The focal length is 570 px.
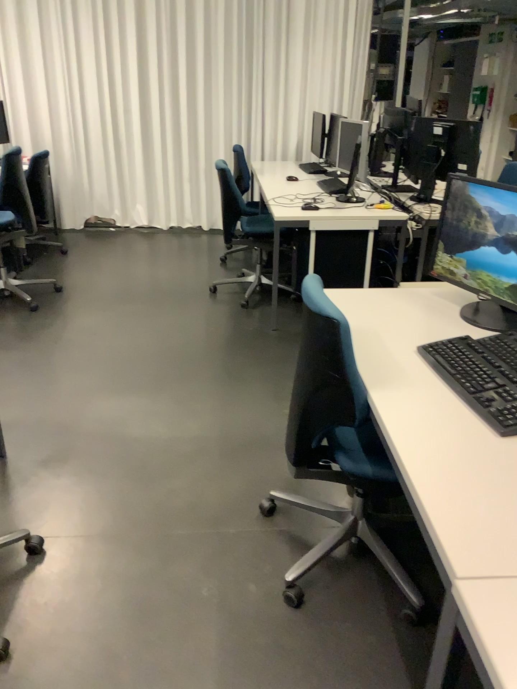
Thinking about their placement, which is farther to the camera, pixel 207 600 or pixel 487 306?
pixel 487 306

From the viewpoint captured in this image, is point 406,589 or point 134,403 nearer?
point 406,589

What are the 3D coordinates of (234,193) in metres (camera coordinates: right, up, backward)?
(-0.16, 0.98, -3.93)

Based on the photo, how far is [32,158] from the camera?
3869mm

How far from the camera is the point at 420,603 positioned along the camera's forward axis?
5.55 feet

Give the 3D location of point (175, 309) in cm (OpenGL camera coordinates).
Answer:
(-57, 19, -394)

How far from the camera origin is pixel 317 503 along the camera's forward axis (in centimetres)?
210

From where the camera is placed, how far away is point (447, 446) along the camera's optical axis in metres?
1.26

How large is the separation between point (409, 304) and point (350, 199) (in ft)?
6.67

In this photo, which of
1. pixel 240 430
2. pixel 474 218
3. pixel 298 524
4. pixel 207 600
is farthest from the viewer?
pixel 240 430

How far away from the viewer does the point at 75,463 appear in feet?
7.75

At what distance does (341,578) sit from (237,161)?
297 centimetres

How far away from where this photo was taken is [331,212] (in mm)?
3471

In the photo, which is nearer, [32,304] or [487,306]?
[487,306]

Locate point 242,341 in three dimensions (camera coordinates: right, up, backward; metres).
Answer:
(-0.09, -0.03, -3.49)

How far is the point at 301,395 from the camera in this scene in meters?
1.63

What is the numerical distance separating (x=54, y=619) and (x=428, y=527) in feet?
3.95

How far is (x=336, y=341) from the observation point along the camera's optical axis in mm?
1478

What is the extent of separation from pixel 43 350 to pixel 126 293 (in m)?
1.00

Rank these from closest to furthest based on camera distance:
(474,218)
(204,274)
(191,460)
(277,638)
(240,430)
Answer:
(277,638)
(474,218)
(191,460)
(240,430)
(204,274)

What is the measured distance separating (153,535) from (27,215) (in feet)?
9.02

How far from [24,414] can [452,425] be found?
206 centimetres

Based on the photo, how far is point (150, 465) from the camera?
7.75 ft
